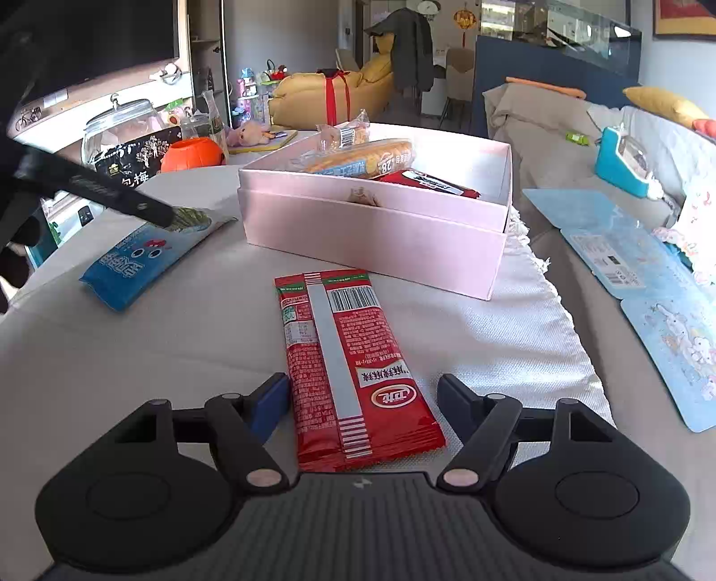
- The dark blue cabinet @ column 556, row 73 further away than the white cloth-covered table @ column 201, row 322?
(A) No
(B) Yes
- B
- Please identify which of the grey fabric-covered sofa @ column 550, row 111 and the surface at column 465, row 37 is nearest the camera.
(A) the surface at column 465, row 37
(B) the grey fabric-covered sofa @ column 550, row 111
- B
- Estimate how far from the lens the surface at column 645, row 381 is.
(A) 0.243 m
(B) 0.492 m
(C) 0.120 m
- A
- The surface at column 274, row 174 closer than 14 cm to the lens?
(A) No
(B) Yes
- A
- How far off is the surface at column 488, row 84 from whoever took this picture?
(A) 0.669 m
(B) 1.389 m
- B
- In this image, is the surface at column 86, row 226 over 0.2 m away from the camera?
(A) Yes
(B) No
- A
